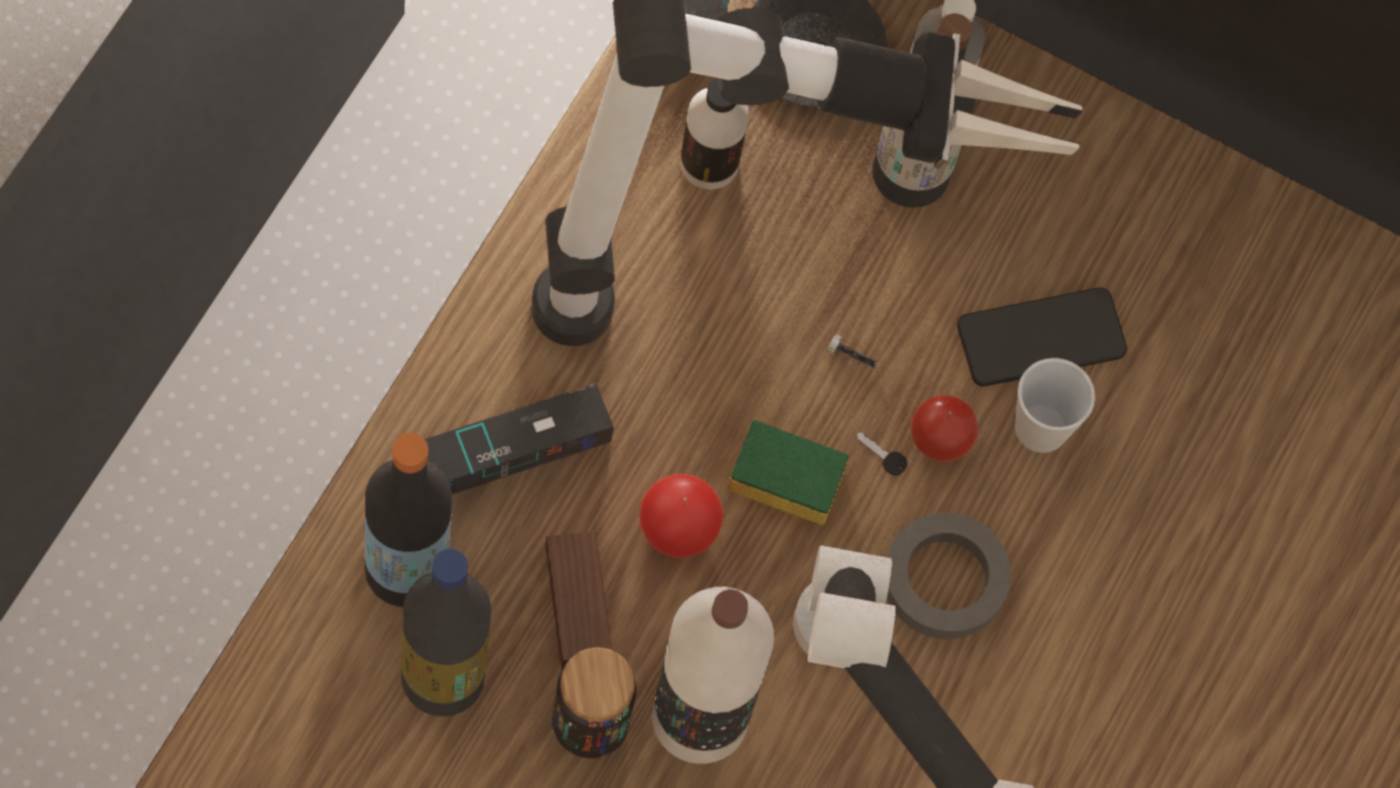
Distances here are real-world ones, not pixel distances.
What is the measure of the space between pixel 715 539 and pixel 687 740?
20.5 centimetres

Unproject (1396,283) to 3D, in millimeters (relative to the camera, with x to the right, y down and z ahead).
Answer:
(673, -107, 3719)

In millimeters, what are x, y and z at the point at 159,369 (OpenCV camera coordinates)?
(-597, -27, 4250)

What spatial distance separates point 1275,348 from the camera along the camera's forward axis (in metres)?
3.682

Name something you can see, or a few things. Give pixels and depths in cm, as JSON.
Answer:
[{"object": "cup", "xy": [1052, 403], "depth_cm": 363.0}, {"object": "jar", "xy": [594, 703], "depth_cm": 336.5}]

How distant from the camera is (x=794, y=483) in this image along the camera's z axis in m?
3.551

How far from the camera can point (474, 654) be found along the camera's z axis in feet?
10.961

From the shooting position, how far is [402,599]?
3492 mm

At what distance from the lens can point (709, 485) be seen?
3.528 m

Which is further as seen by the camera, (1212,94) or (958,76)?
(1212,94)

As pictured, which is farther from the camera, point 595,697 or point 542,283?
point 542,283

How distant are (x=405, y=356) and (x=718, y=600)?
1178 millimetres

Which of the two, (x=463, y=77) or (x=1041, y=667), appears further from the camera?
(x=463, y=77)

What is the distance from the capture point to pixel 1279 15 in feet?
11.801

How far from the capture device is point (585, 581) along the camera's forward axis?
350.8 cm

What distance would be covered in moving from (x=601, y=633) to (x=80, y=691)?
0.874 metres

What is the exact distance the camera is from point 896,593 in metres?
3.531

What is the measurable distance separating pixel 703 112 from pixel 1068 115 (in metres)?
0.384
